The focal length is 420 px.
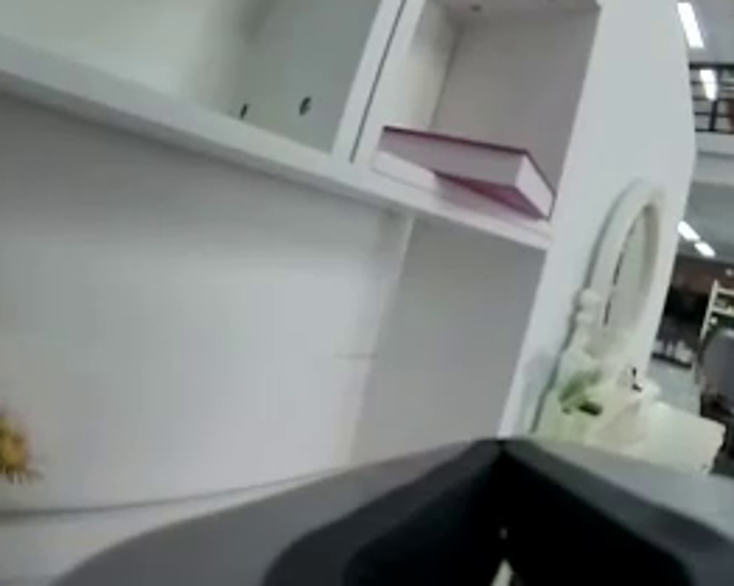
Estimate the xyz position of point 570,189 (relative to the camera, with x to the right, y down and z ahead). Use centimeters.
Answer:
(23.8, -12.2, 44.9)

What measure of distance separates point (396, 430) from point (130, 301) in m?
0.392

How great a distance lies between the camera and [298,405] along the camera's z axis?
0.622 meters

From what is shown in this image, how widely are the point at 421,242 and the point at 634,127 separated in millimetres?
980

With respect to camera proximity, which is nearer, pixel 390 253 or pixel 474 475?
pixel 474 475

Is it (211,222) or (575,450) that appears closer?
(575,450)

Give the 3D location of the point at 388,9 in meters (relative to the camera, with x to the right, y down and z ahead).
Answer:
(0.006, -0.189, 0.250)

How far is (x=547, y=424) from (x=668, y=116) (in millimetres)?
1291

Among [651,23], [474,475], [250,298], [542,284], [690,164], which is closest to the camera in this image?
[474,475]

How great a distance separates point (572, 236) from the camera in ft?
3.215

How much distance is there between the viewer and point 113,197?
0.408 meters

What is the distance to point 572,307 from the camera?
1.085 meters

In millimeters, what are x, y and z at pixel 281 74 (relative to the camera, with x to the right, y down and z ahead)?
(-80, -184, 342)

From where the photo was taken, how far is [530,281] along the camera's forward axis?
0.473 metres

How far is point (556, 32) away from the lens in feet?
1.439

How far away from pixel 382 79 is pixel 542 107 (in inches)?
11.35

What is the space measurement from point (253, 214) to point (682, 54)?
184.4cm

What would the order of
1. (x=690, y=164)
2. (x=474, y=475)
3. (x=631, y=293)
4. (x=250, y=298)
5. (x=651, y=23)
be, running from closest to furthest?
(x=474, y=475), (x=250, y=298), (x=651, y=23), (x=631, y=293), (x=690, y=164)

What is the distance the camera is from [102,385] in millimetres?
454

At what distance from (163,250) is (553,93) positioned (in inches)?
18.96

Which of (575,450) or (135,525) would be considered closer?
(575,450)

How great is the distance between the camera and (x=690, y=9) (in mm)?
2896

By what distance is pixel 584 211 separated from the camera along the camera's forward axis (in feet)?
3.219
